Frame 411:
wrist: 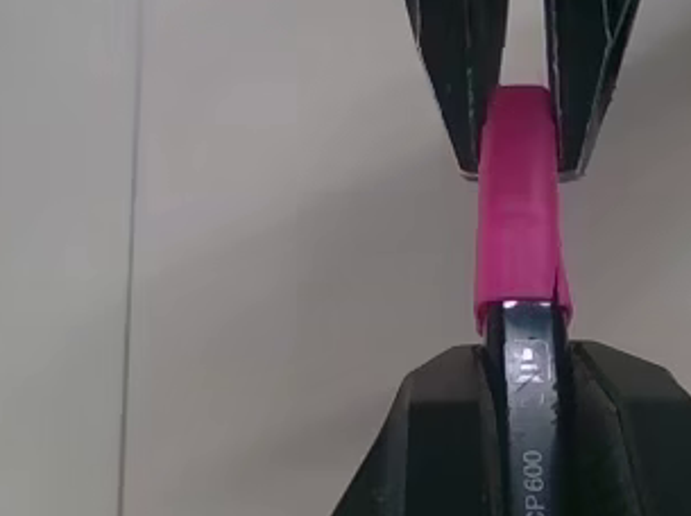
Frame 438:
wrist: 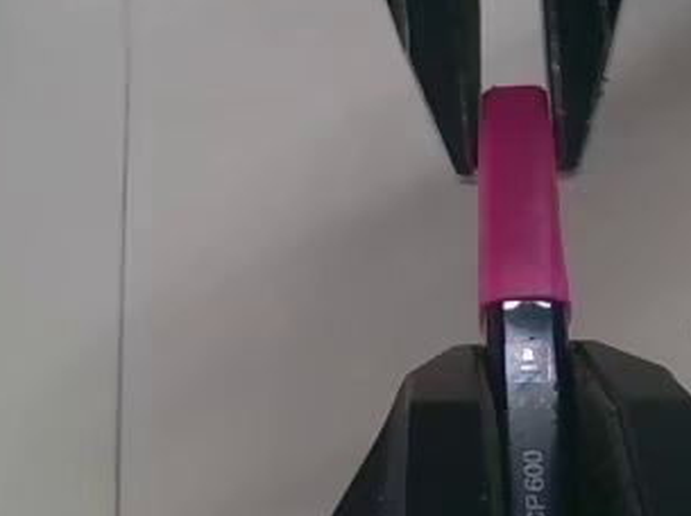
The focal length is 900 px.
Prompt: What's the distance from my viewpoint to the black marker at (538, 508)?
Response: roughly 3.1 in

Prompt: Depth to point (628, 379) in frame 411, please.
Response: roughly 3.2 in

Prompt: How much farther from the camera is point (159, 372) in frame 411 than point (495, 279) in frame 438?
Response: 8.6 in

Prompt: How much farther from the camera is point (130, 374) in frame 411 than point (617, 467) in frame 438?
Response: 10.0 in

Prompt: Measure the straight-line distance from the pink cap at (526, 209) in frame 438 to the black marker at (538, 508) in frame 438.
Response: roughly 1.5 in

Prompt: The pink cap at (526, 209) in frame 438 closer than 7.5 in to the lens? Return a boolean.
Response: true

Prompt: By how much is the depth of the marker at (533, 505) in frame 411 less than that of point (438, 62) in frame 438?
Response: 1.6 in

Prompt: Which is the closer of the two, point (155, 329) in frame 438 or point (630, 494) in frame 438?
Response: point (630, 494) in frame 438

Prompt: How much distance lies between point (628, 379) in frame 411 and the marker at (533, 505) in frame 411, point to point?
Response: roughly 0.6 in

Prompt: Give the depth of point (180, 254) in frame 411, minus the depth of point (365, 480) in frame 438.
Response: 10.5 in

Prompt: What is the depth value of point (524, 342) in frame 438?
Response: roughly 3.6 in

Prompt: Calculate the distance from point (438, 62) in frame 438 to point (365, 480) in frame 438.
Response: roughly 2.5 in

